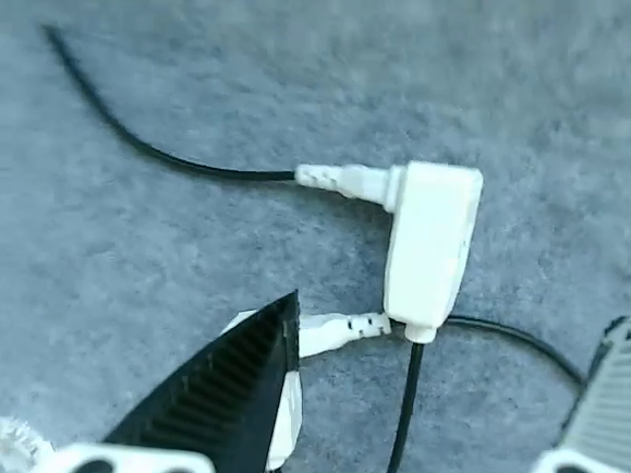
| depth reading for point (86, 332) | 21.4 centimetres. |
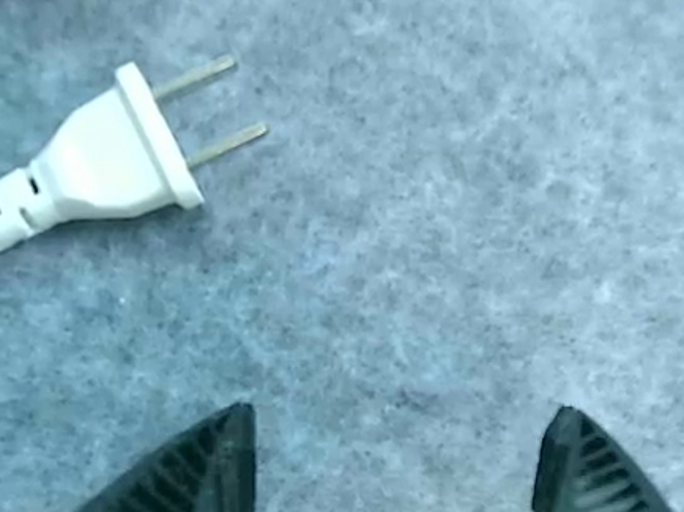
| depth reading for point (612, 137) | 13.5 centimetres. |
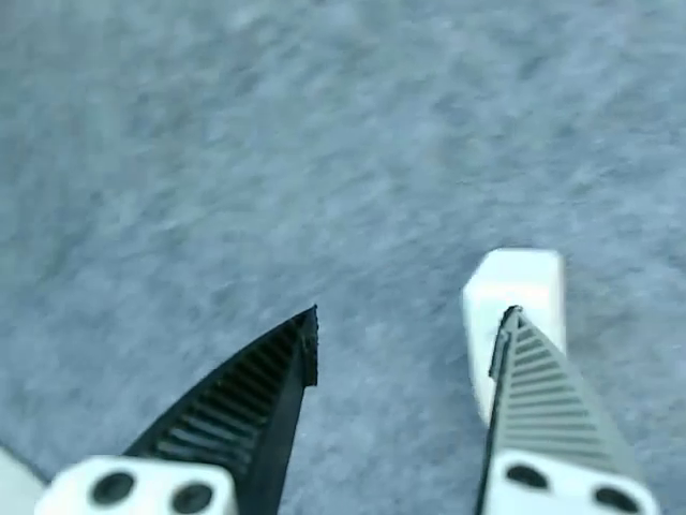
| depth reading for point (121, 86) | 14.8 centimetres. |
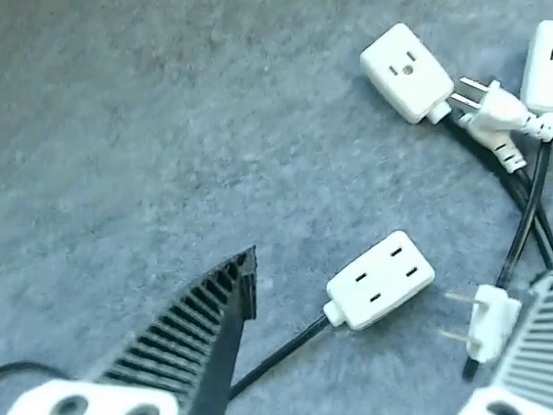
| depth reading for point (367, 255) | 22.4 centimetres. |
